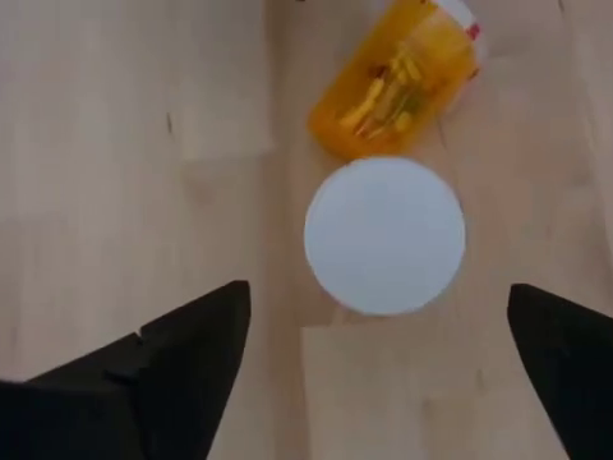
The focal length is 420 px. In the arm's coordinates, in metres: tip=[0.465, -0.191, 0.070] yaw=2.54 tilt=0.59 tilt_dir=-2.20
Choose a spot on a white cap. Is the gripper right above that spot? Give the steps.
White cap: at (383, 235)
Going straight down, the gripper lands at: (386, 307)
Gap right in the image ~ 0.000 m
Gap up in the image ~ 0.019 m
Image right, in the arm's axes = (cos(yaw), sin(yaw)) = (cos(2.54), sin(2.54)) = (-0.824, 0.566)
Image up, in the arm's axes = (-sin(yaw), cos(yaw)) = (-0.566, -0.824)
Move = gap right * image right + gap up * image up = 0.000 * (-0.824, 0.566) + 0.019 * (-0.566, -0.824) = (-0.011, -0.016) m
Goal = tip + move = (0.465, -0.191) + (-0.011, -0.016) = (0.454, -0.207) m
Distance to move = sqrt((-0.011)**2 + (-0.016)**2) = 0.019 m
Lined up (within 0.02 m)? 0.019 < 0.02, so yes
